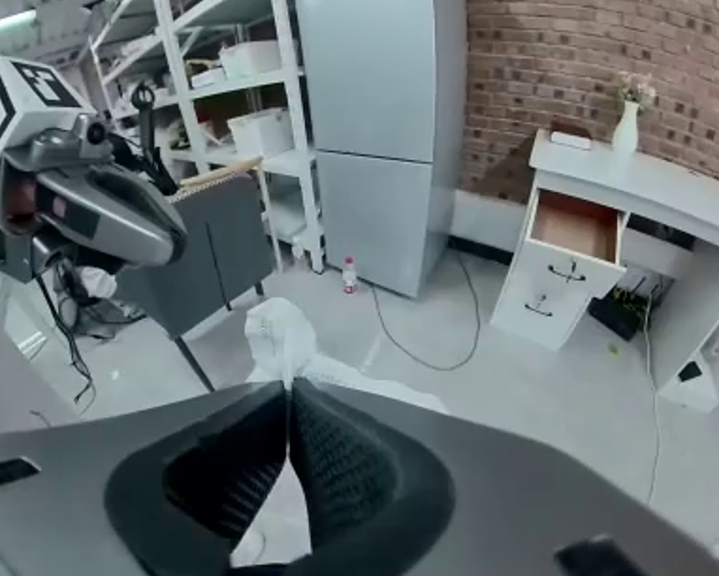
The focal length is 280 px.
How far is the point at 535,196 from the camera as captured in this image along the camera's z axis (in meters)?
0.952

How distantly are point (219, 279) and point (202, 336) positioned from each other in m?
0.734

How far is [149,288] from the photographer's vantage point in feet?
1.869

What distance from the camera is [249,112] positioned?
189.7 centimetres

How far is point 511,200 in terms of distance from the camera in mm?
1565

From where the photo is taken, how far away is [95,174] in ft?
0.462

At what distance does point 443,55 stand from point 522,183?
2.963 feet

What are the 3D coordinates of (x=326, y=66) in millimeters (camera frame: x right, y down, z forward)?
(-91, -880, 941)

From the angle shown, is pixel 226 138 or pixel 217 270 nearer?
pixel 217 270

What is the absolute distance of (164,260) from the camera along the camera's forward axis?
0.156 m

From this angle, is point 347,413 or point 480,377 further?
point 480,377

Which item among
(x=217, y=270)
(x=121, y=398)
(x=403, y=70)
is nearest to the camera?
(x=217, y=270)

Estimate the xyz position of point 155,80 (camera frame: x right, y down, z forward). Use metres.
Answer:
(-2.340, -2.463, 2.260)

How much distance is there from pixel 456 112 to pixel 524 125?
0.420m

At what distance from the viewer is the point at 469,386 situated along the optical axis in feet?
3.885

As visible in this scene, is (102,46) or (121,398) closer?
(121,398)

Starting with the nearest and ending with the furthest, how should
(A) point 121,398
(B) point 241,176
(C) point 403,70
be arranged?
(B) point 241,176
(C) point 403,70
(A) point 121,398

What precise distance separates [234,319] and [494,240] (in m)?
1.567

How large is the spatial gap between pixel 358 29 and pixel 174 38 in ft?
4.512

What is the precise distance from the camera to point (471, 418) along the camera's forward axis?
1.086 meters

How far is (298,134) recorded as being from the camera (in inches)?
45.97

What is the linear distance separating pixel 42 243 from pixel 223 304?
0.743m

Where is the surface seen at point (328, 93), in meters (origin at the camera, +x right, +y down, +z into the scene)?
(-0.096, -0.802, 1.018)
